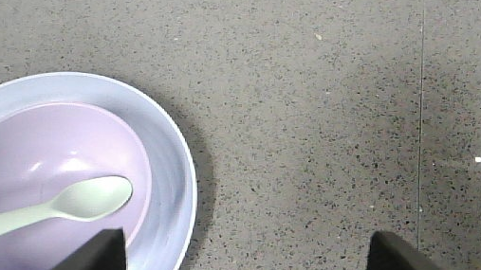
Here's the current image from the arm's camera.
Q: What's the left-right separation from the fingertips to the bowl at pixel 47,147? A rough figure will do.
A: 146mm left
Q: Which way is the plate at pixel 156,254 from the gripper, left or right?
A: Left
